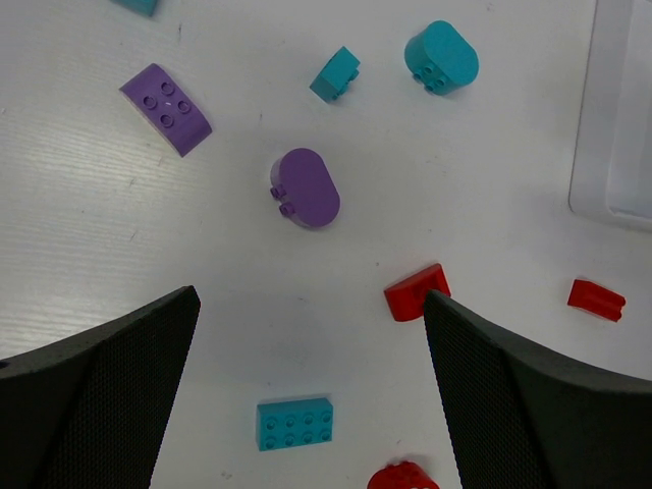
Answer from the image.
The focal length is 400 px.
> If the teal brick @ 294,423 is nudged a bit to the left in the camera view, does the horizontal gap between it and the purple brick @ 166,95 shrink?
(1) yes
(2) no
1
> If the gripper ignored the item closer to the image's bottom edge, which of the purple brick @ 166,95 or the teal brick @ 294,423 would it pick?
(1) the teal brick
(2) the purple brick
2
> For the teal brick @ 294,423 to have a larger x coordinate than the purple brick @ 166,95, which way must the x-axis increase across the image: right or left?
(1) left
(2) right
2
> If this photo were rotated 180 degrees, which would then sit nearer the bottom edge, the purple brick @ 166,95 or the teal brick @ 294,423?
(1) the purple brick
(2) the teal brick
1
